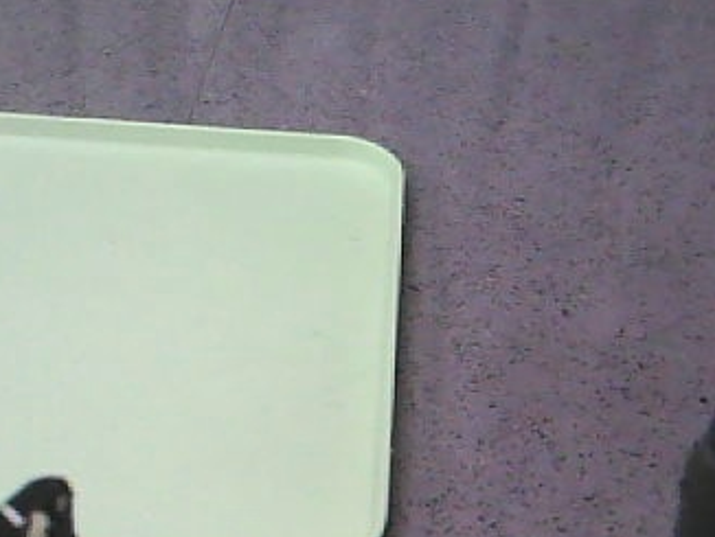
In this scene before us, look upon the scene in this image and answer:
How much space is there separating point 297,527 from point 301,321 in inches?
3.96

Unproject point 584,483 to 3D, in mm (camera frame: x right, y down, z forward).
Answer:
(79, 75, 378)

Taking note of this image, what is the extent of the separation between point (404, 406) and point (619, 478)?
0.081 meters

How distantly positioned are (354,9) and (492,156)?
175mm

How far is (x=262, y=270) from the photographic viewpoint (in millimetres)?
461

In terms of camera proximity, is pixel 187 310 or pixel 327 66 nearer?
pixel 187 310

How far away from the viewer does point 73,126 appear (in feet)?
1.737

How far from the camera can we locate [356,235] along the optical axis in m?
0.482

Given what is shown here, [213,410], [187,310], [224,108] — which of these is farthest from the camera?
[224,108]

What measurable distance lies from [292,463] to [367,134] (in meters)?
0.220

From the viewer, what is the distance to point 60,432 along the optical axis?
387 millimetres

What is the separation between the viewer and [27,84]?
57.8 cm

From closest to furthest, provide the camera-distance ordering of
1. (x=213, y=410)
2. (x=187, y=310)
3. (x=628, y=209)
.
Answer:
(x=213, y=410) → (x=187, y=310) → (x=628, y=209)

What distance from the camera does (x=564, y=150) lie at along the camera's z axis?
0.545 metres

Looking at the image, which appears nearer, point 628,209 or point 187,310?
point 187,310

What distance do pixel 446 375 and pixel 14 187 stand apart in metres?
0.225

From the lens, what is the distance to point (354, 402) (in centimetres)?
40.3

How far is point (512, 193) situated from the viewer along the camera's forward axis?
513mm

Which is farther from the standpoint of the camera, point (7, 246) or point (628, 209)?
point (628, 209)

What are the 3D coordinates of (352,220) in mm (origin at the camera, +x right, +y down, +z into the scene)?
(-2, -22, 490)

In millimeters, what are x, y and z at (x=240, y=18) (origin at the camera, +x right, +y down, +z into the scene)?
(-70, -150, 645)

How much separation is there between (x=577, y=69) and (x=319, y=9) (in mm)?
162

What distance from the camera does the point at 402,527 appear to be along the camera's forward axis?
361mm
